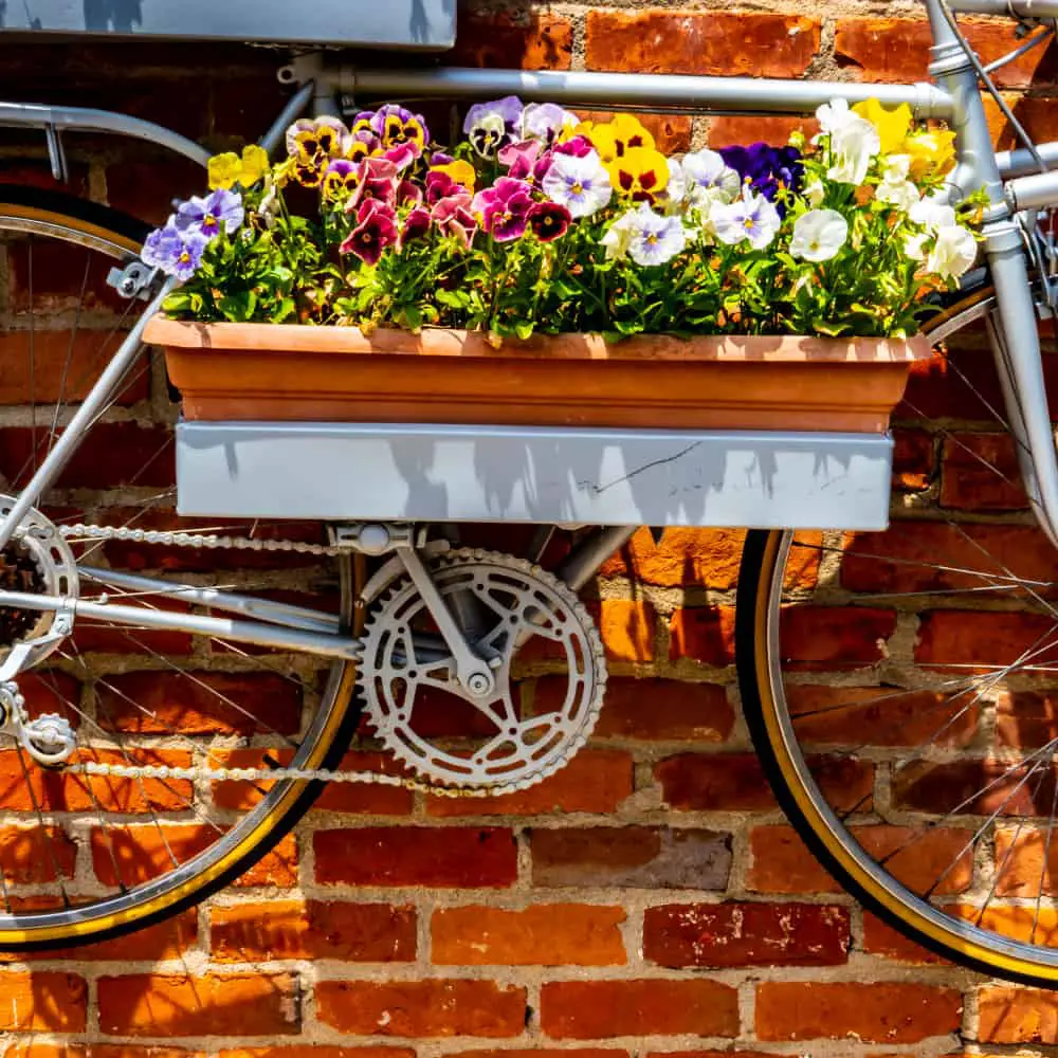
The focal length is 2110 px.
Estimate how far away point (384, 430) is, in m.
1.643
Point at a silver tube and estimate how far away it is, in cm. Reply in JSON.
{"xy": [639, 88], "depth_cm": 180.2}
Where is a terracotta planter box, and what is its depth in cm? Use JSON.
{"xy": [532, 376], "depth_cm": 164.6}
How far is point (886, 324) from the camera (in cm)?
165.9
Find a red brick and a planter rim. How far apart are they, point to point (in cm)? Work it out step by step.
Red brick: pixel (701, 43), depth ≈ 192.5 cm
Planter rim: pixel (530, 347), depth ≈ 163.7 cm
Gap in the image plane ≈ 34.1 cm
Depth gap = 192.5 - 163.7 = 28.8 cm
Distance = √(gap in the image plane² + depth gap²) = √(34.1² + 28.8²) = 44.6 cm
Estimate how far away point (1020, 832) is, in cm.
206.4
